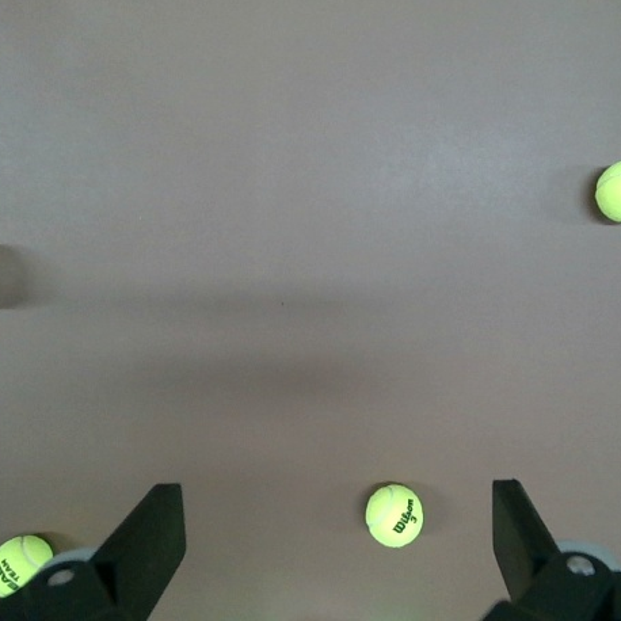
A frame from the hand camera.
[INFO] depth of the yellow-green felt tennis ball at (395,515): 23 in
